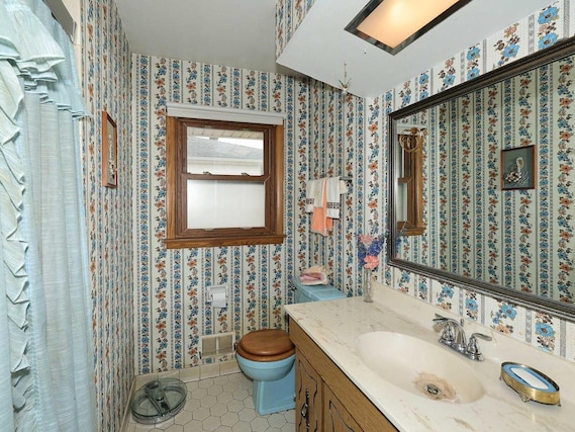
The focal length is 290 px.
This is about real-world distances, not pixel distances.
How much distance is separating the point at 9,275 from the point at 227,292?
1.99 metres

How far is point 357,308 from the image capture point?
1.60m

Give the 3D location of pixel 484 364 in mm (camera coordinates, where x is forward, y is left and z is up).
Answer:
(1012, -708, -533)

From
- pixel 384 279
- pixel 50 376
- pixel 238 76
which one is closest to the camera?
pixel 50 376

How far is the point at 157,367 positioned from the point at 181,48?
8.31 feet

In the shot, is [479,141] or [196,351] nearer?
[479,141]

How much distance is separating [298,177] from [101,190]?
165 cm

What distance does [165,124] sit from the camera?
7.88ft

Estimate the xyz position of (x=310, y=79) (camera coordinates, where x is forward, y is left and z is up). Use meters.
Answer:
(2.71, -0.22, 1.28)

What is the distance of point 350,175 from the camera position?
199 cm

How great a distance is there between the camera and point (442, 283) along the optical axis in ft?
4.21

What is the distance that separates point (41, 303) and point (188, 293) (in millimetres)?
1830

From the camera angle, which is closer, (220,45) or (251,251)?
(220,45)

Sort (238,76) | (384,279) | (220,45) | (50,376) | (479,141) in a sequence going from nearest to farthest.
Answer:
(50,376), (479,141), (384,279), (220,45), (238,76)

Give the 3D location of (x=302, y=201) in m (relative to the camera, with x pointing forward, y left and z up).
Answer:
(2.74, -0.15, 0.13)

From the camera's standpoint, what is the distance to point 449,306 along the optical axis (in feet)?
4.09

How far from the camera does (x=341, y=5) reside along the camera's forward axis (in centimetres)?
115

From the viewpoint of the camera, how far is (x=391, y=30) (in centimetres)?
121

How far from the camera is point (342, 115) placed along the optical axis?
2.11 metres

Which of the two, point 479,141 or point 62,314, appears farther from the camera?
point 479,141

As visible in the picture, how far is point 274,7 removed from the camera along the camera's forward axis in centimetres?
174

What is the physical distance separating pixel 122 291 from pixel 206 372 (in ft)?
3.56

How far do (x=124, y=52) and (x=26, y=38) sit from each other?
1697 millimetres
